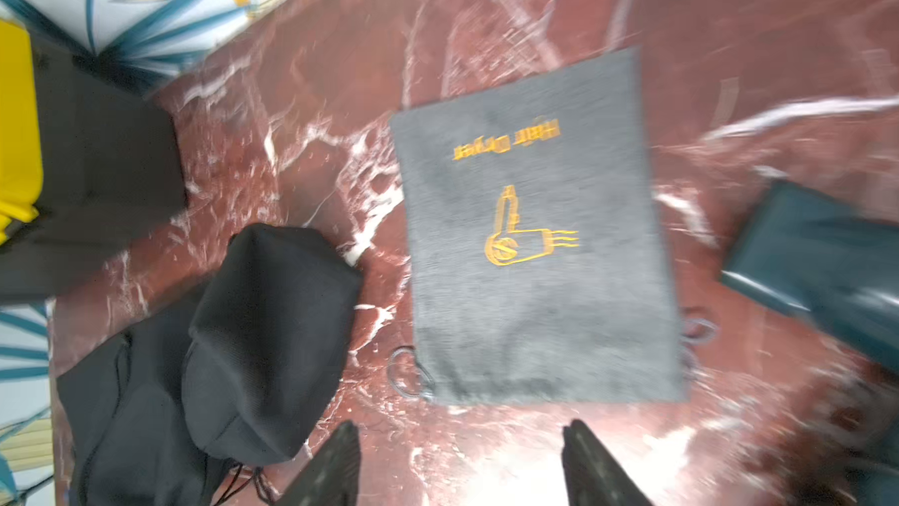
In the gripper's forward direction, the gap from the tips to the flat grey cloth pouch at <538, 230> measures 194 mm.
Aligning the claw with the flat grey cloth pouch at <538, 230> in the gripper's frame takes 64 mm right and 27 mm down.
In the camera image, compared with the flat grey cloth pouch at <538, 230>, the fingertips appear lower.
